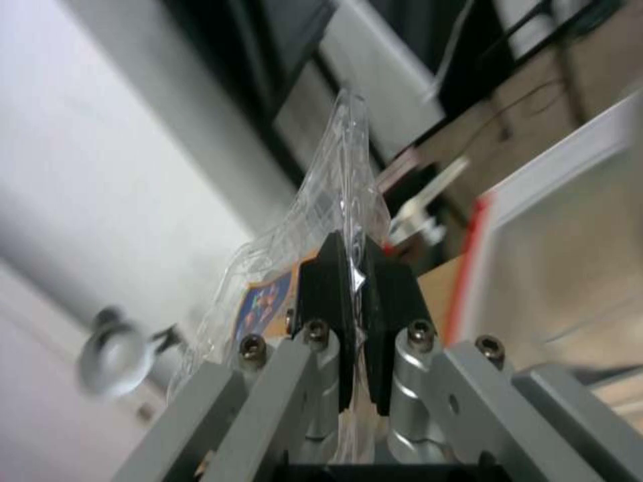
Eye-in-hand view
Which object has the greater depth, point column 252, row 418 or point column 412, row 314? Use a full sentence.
As for point column 252, row 418 and point column 412, row 314, the farther away is point column 412, row 314.
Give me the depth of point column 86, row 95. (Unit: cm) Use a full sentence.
The z-distance from the camera to point column 86, row 95 is 70.8 cm.
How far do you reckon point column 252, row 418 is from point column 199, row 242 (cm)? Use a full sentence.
Measured point to point, point column 252, row 418 and point column 199, row 242 are 79.3 cm apart.
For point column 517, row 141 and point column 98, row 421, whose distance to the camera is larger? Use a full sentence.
In this photo, of point column 517, row 141 and point column 98, row 421, the more distant one is point column 517, row 141.
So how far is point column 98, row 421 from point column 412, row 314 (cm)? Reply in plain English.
Straight-line distance, point column 98, row 421 to point column 412, row 314: 114.8 cm.
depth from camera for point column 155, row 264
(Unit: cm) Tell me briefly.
The depth of point column 155, row 264 is 87.5 cm.
